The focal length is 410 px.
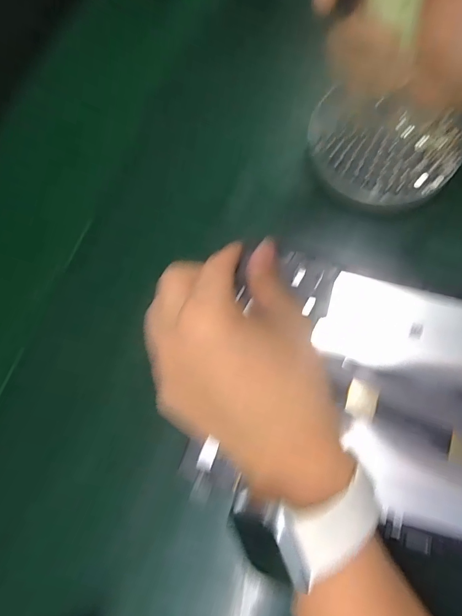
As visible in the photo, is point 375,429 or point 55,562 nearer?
point 375,429

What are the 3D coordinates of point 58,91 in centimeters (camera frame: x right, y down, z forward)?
(-18.6, -24.1, 46.2)

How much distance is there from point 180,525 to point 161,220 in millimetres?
346

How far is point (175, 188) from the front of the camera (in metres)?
0.512

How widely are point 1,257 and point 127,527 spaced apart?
1.088 ft

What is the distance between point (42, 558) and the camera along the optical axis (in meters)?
0.378

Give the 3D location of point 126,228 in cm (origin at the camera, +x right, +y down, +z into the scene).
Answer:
(-12.8, -10.4, 53.3)

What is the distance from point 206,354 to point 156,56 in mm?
355

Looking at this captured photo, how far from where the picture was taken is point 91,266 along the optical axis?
53.7 centimetres

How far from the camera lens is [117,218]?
20.81 inches

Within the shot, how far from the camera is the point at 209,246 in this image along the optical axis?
0.541 m

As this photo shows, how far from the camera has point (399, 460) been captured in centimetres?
23.6

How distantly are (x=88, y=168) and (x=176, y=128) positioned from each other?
120mm

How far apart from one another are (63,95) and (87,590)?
0.480 m

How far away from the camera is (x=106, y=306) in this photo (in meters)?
0.542

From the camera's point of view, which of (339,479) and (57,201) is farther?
(57,201)

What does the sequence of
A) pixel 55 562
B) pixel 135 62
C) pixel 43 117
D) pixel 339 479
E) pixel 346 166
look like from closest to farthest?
pixel 339 479 → pixel 346 166 → pixel 55 562 → pixel 135 62 → pixel 43 117

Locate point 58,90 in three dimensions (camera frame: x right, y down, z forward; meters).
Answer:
(-0.185, -0.242, 0.461)

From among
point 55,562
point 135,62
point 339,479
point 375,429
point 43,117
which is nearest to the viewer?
point 339,479

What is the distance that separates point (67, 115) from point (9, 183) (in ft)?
0.351

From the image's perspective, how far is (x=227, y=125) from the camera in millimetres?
450

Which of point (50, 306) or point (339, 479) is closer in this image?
point (339, 479)

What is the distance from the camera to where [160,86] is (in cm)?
43.7
